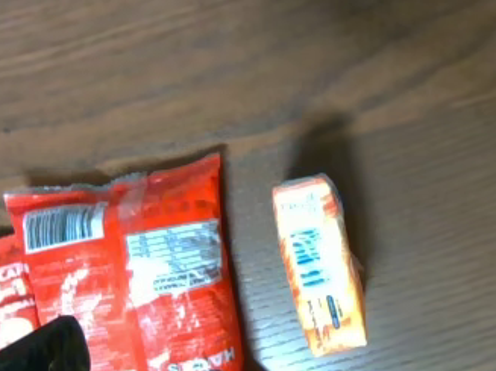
(1) Gust hitting the red packet near x=138, y=308 on its centre-facing side: would it move left or right in the photo?
Solution: Left
(2) If the image is read out row by row starting from the top, is the red packet near x=138, y=308 reached before the barcode?
Solution: No
